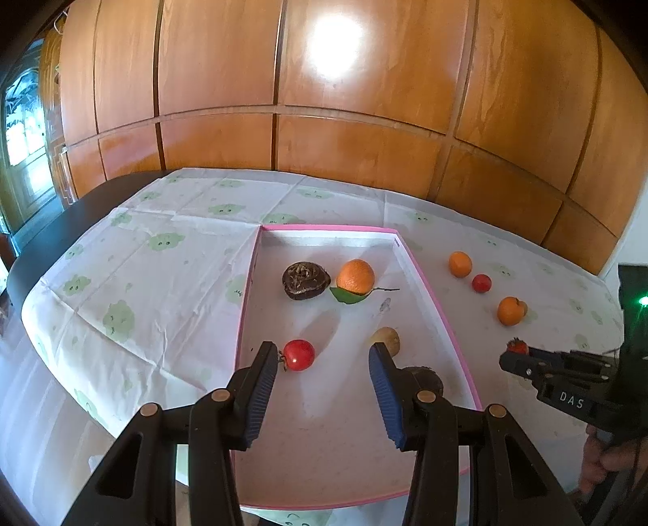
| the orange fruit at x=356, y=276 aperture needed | 38 mm |
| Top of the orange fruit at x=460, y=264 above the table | 22 mm |
